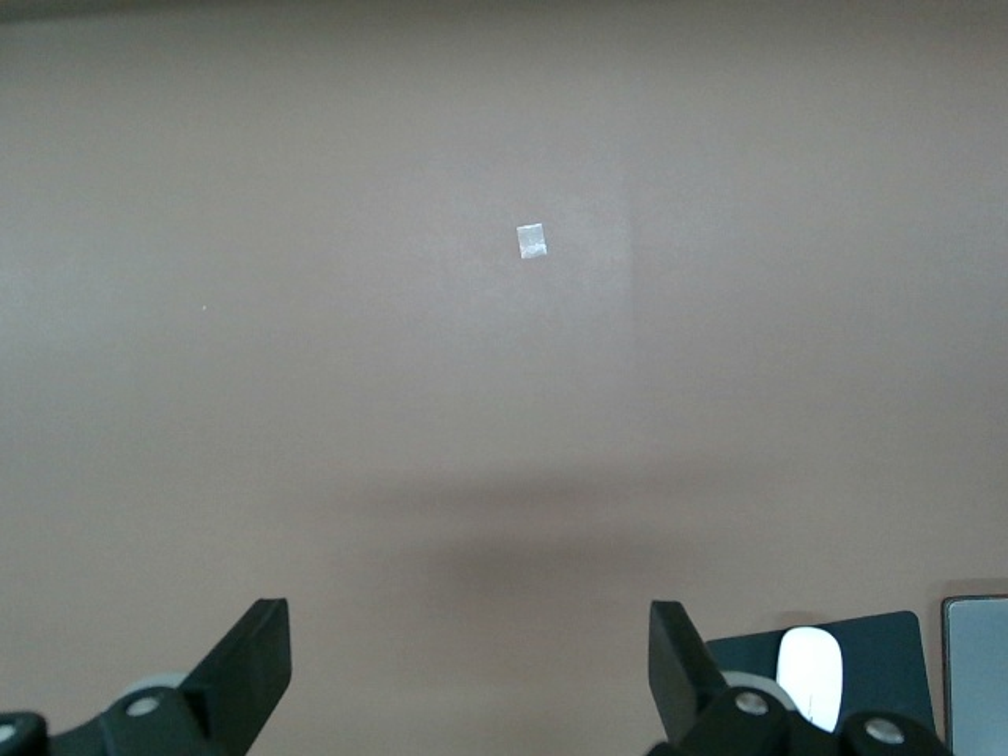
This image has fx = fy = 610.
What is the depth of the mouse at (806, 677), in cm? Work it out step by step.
Real span: about 6.0 cm
Endpoints: (778, 676), (842, 680)
Apparent span = sqrt((842 - 778)^2 + (680 - 676)^2) = 64 px
Depth = focal length * real span / apparent span = 610 * 6.0 / 64 = 57.2 cm
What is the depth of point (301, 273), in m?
0.584
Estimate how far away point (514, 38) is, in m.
0.556
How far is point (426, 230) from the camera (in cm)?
57.5
